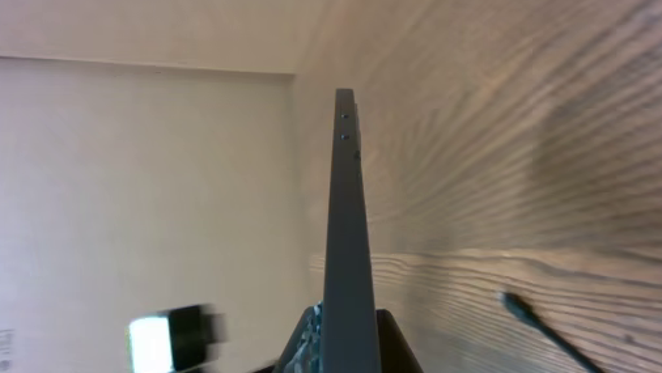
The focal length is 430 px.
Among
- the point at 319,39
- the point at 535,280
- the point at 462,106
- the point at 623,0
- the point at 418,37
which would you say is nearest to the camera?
the point at 623,0

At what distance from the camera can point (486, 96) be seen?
29.0cm

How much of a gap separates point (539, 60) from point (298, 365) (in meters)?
0.236

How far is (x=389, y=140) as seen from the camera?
453 millimetres

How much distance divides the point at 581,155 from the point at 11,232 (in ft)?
2.890

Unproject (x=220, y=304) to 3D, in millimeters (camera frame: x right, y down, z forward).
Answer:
(-214, 230, 854)

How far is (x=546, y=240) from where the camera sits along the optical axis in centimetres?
24.6

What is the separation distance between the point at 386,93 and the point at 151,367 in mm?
325

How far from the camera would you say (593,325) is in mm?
218

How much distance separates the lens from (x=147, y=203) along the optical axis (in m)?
0.831

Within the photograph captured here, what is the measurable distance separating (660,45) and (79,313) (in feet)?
2.935

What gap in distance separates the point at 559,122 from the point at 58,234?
834 millimetres

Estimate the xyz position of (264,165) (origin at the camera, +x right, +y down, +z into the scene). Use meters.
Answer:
(-0.136, -0.045, 0.901)

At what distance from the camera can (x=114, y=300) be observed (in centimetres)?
80.2

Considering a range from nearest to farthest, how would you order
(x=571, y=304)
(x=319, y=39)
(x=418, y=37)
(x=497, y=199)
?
(x=571, y=304) → (x=497, y=199) → (x=418, y=37) → (x=319, y=39)

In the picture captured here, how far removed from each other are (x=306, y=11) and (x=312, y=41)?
7.6 cm

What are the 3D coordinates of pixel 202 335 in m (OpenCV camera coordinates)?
(-0.087, 0.102, 0.299)

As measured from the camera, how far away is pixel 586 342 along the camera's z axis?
0.733 ft

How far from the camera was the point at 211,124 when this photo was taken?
2.876 feet

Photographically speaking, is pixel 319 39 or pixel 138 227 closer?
pixel 319 39

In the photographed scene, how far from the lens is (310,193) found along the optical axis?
80.4cm

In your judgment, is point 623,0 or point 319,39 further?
point 319,39

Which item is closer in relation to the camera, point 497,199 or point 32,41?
point 497,199
